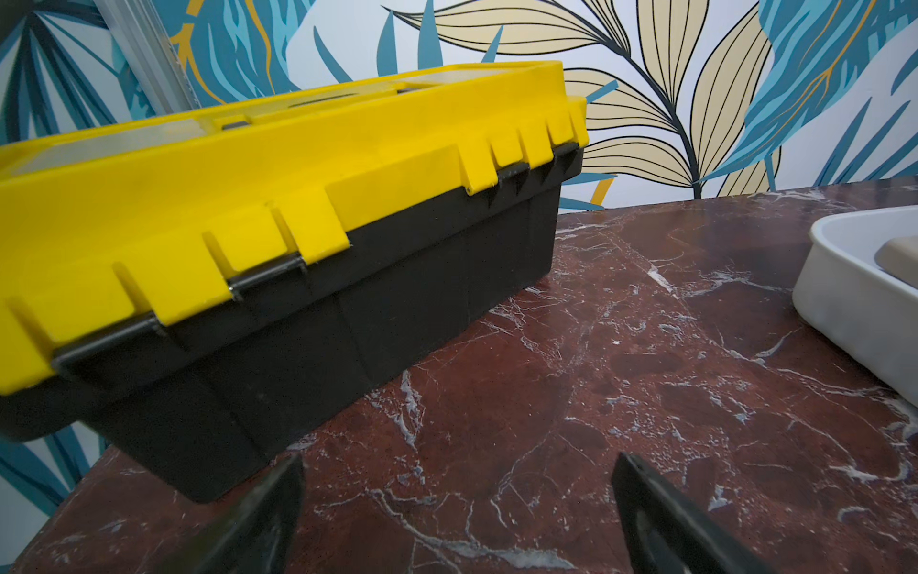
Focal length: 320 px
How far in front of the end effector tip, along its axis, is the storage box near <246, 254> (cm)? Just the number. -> 6.5
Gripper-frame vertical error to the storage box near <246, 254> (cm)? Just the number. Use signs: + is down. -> -3.8
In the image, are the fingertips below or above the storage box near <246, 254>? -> below
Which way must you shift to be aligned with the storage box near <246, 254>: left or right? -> left
